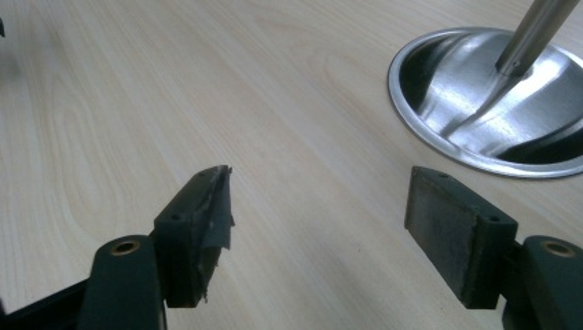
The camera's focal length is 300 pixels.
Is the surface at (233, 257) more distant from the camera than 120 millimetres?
Yes
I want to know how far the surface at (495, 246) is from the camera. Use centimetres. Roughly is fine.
The depth is 7 centimetres.
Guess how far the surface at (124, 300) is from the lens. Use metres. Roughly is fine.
The surface at (124, 300) sits about 0.05 metres away.
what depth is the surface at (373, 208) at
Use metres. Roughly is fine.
It's 0.17 metres away.
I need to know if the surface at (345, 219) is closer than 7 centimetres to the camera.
No
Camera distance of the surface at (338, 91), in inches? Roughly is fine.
That's 9 inches.
